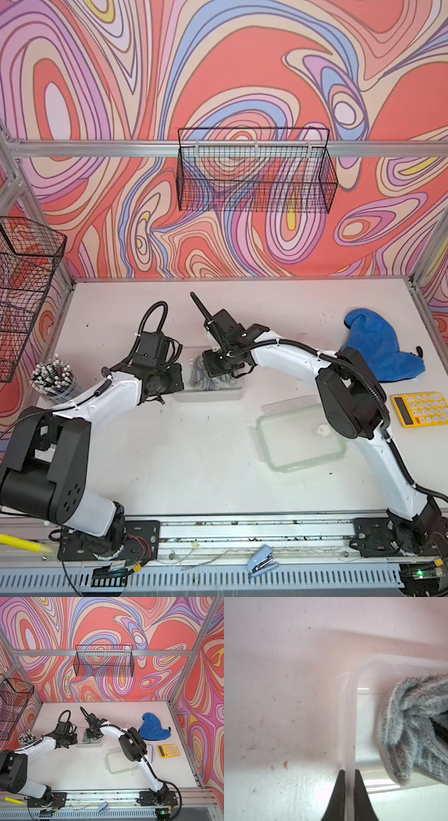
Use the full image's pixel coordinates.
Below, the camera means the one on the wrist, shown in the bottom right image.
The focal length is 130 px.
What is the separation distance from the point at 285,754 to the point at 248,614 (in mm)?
135

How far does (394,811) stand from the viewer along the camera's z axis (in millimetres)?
144

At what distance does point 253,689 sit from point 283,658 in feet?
0.14

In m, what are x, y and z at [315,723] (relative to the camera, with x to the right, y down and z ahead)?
(-0.021, 0.014, 0.136)

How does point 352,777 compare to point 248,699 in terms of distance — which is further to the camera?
point 248,699

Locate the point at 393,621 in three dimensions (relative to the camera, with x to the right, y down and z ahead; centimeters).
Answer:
(7.2, -10.2, 14.8)

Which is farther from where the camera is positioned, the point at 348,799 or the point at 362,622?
the point at 362,622

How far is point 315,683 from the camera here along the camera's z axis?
0.14 meters

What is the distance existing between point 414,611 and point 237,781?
0.877ft

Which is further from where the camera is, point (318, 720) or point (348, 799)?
point (318, 720)

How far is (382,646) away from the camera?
0.14 metres

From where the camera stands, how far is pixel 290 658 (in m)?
0.13

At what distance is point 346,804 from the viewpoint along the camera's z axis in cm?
7.8

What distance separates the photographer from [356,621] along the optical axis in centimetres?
14.3

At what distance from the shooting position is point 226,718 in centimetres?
12.7

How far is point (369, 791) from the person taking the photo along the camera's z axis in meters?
0.14
